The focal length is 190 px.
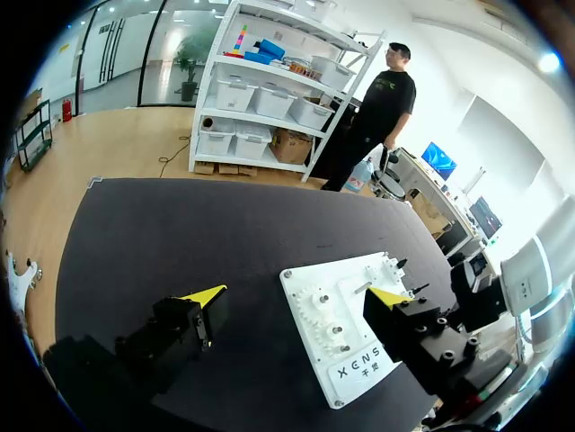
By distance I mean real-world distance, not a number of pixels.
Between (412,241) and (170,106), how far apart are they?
2.980 metres

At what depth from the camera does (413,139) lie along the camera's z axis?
232.1 cm

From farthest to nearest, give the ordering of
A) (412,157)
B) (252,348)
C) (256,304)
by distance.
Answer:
(412,157) > (256,304) > (252,348)

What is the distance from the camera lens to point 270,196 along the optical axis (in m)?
0.422

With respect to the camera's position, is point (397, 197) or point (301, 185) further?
point (301, 185)

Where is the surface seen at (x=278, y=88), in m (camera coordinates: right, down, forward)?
(-0.147, -1.070, 1.272)

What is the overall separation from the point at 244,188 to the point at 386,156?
4.138 ft

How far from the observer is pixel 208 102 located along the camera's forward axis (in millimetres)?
1076

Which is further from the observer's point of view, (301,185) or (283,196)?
(301,185)

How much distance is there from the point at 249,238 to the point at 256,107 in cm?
124.1

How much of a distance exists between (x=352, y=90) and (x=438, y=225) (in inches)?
49.95

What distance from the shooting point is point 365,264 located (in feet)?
1.288

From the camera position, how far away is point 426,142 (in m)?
2.202

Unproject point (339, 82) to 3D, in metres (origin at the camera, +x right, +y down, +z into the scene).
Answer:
(0.333, -1.062, 1.154)

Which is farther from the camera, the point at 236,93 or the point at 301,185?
the point at 301,185

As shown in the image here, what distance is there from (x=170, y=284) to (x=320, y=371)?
243mm

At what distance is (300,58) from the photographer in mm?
1065

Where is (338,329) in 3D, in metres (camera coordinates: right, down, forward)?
(0.066, 0.171, 0.255)

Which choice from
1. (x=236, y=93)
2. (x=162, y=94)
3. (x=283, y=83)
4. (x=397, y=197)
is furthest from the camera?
(x=162, y=94)

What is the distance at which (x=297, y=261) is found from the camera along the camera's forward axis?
13.15 inches

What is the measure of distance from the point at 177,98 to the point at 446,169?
3.907 metres

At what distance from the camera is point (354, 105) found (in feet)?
4.944

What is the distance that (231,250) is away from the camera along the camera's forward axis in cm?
29.2
